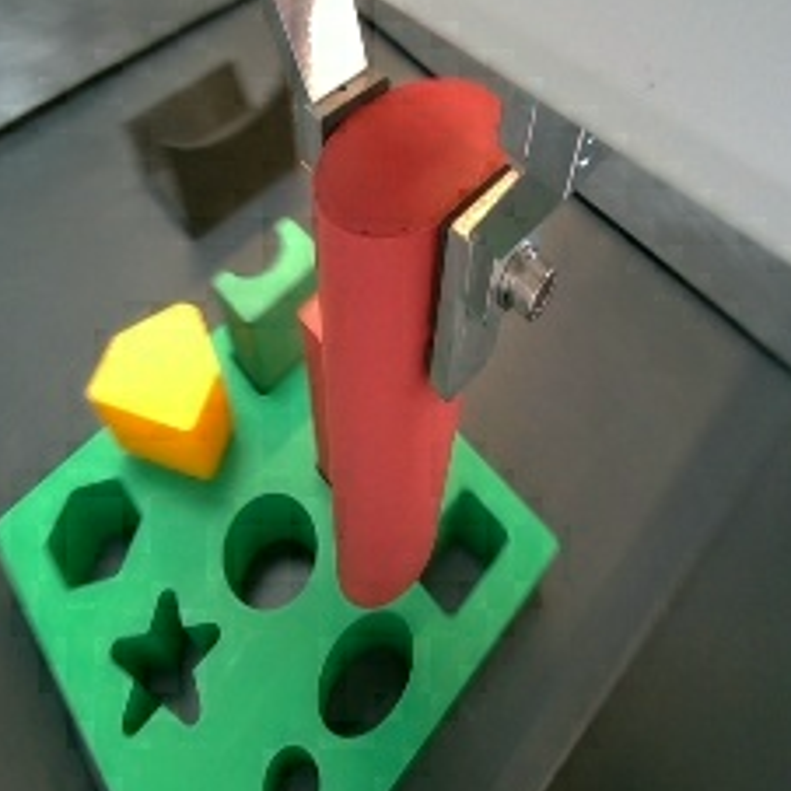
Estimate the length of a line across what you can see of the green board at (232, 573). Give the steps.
Real span: about 22.9 cm
Opposite edges: (101, 434), (408, 760)
Span in pixels = sqrt((408 - 101)^2 + (760 - 434)^2) = 448 px
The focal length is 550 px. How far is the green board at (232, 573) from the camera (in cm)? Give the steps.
Distance from the camera = focal length * real span / span in pixels = 550 * 22.9 / 448 = 28.1 cm
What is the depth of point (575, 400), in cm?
40.5
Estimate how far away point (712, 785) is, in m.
0.210
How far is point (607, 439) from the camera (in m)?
0.390
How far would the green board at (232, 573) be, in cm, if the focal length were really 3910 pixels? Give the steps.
Distance from the camera = focal length * real span / span in pixels = 3910 * 22.9 / 448 = 199.9 cm
